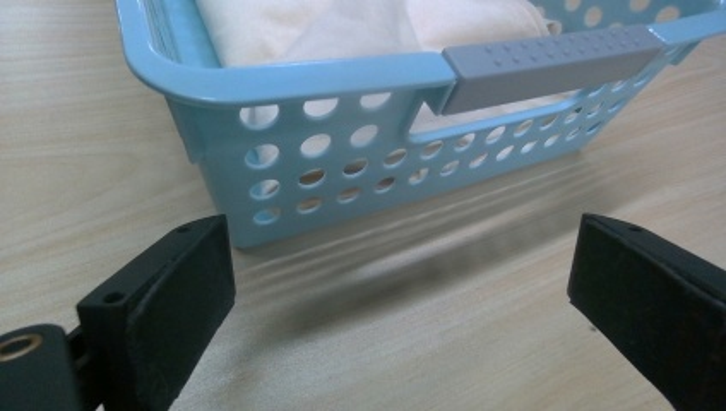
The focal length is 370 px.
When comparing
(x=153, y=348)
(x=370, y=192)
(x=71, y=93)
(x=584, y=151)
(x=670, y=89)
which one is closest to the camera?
(x=153, y=348)

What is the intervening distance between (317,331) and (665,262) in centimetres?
10.1

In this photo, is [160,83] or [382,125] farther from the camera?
[382,125]

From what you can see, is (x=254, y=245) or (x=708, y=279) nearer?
(x=708, y=279)

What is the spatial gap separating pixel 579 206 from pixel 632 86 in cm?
5.9

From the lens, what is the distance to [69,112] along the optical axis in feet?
0.550

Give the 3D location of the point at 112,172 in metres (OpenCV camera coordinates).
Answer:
(-0.105, -0.014, 0.154)

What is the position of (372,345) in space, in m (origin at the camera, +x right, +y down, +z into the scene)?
(0.003, 0.049, 0.131)

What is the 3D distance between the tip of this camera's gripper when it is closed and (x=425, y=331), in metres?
0.047

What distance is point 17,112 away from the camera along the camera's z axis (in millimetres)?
163

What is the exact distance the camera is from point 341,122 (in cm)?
10.1

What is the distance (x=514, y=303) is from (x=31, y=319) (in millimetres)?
170

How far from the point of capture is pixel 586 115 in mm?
168

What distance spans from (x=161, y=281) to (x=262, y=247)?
8.1 cm

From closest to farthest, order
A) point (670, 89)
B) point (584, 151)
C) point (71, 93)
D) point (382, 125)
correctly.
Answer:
1. point (382, 125)
2. point (71, 93)
3. point (584, 151)
4. point (670, 89)

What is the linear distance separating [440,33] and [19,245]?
0.706 feet

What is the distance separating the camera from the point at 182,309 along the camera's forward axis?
0.232ft

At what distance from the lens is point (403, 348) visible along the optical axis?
132 mm

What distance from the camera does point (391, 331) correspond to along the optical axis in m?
0.135

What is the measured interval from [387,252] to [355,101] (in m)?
0.075

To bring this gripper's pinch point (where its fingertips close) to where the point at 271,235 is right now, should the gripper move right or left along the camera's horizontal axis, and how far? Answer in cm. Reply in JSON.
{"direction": "left", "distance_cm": 4.4}

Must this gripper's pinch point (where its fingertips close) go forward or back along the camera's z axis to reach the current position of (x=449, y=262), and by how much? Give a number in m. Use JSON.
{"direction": "forward", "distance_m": 0.042}

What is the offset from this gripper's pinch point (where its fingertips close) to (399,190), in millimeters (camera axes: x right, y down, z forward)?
(5, -13, 38)

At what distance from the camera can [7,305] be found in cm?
11.9

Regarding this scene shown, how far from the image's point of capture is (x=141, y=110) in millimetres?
175

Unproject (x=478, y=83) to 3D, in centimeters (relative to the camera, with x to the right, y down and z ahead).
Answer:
(2.8, -3.0, 9.0)
